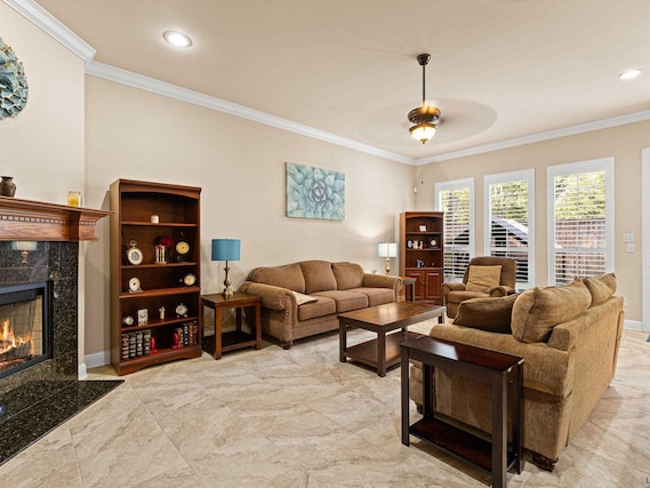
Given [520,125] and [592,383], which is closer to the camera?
[592,383]

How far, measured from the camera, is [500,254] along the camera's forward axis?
583 cm

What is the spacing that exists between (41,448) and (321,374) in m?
2.01

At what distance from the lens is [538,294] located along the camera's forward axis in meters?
1.88

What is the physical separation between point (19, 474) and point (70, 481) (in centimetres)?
31

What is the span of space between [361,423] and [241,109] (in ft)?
12.8

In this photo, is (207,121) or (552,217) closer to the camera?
(207,121)

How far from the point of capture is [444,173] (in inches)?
261

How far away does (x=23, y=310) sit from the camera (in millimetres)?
2708

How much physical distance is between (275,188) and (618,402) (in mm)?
4264

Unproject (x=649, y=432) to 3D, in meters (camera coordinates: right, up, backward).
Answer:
(2.12, -1.23, -2.16)

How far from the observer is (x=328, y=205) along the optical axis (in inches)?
217

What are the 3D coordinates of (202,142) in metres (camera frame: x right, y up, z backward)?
(-1.48, 1.23, -4.12)

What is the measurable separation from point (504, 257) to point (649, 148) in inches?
90.8

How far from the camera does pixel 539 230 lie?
211 inches

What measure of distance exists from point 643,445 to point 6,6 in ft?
17.0

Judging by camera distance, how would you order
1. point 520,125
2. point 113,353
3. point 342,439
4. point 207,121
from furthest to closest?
point 520,125
point 207,121
point 113,353
point 342,439

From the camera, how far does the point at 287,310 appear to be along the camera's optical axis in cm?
382

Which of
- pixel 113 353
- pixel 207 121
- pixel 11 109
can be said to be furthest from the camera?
pixel 207 121

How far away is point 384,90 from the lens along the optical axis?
3.89 metres

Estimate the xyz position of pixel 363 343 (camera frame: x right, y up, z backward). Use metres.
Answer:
(0.44, -1.12, -3.78)

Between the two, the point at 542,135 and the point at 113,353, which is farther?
the point at 542,135

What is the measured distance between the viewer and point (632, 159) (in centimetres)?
454
